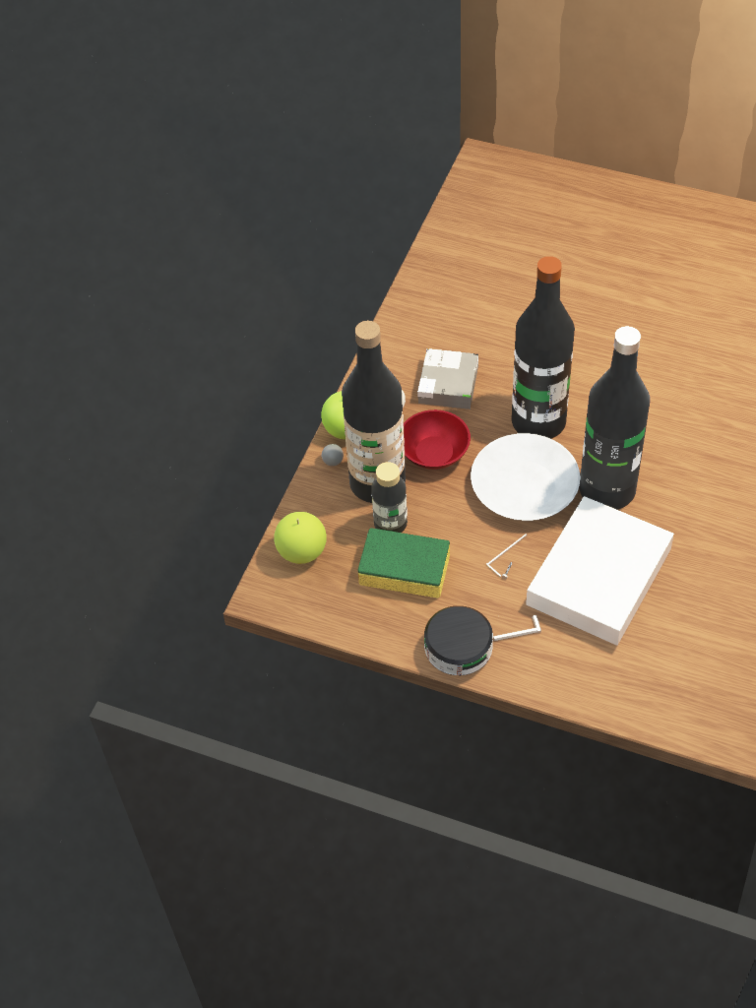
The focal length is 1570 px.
From where the picture was taken, the bottle at (389, 499) is about 2.01 metres away.
The depth of the sponge at (404, 562) is 2.01 metres.
The distance from the surface at (46, 590) to the sponge at (404, 562) is 1.37 metres.
Comparing the surface at (38, 746) with the surface at (401, 423), the nearer to the camera is the surface at (401, 423).
The distance from the can at (458, 640) to the bottle at (389, 499) is 0.21 metres.
